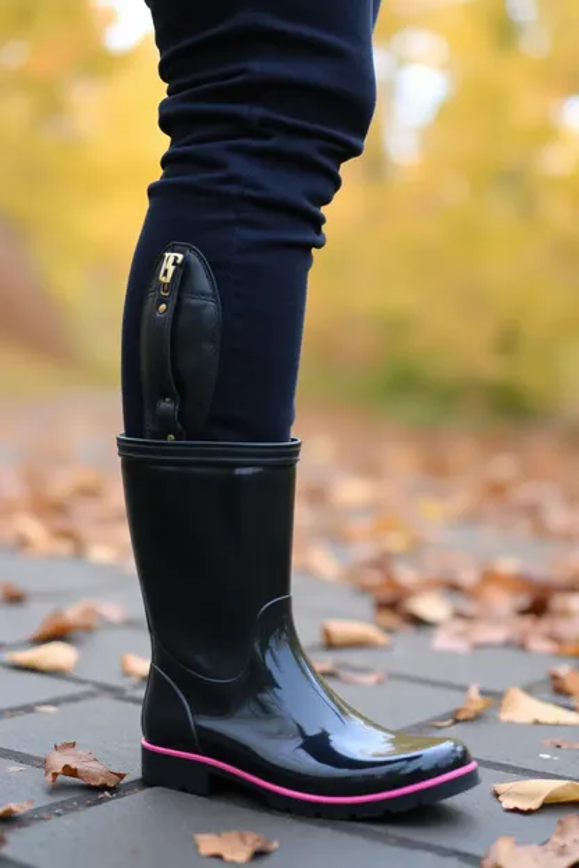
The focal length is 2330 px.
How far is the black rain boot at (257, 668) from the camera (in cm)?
186.2
